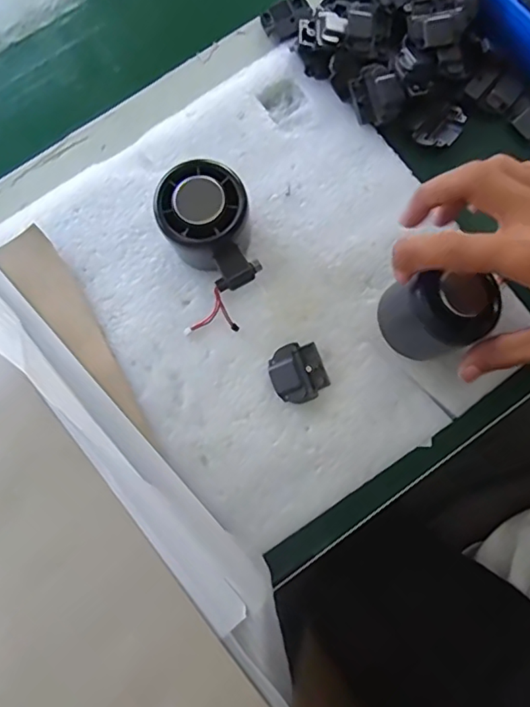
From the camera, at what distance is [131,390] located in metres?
0.348

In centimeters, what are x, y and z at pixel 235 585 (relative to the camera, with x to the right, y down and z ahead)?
(-1.7, 13.3, 30.9)

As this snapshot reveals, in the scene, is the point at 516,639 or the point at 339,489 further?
the point at 516,639

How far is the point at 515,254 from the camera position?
255mm

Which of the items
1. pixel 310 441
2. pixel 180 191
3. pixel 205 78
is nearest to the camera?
pixel 180 191

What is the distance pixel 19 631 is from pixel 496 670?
1.068 ft

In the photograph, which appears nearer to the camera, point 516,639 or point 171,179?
point 171,179

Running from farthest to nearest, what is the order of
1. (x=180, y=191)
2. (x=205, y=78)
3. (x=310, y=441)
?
(x=205, y=78) > (x=310, y=441) > (x=180, y=191)

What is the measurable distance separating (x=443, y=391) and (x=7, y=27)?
42.6 centimetres

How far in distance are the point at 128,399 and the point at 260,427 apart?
3.43 inches

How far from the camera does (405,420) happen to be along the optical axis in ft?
1.128

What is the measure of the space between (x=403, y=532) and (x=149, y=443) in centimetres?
23.5

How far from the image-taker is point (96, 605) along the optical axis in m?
0.319

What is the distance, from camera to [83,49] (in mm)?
395

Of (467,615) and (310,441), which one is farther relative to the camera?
(467,615)

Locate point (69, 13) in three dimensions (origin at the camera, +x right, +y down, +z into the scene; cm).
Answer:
(-15.1, -26.2, 40.3)

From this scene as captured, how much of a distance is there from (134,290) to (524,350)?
9.67 inches

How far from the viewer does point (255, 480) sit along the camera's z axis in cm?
33.8

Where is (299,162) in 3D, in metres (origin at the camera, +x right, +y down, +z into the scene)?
(0.024, -0.135, 0.368)

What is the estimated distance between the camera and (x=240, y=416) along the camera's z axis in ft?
1.136

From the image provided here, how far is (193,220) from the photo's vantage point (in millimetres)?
307

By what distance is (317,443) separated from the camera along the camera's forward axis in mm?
340

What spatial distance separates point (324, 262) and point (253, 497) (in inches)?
6.32
